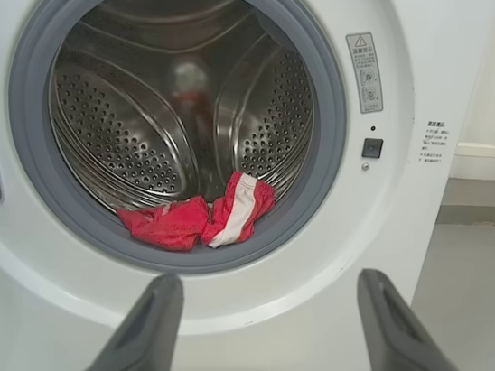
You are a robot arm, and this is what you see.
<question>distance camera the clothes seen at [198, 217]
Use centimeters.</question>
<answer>Roughly 54.6 cm.</answer>
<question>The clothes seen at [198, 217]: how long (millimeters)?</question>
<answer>Roughly 92 mm.</answer>
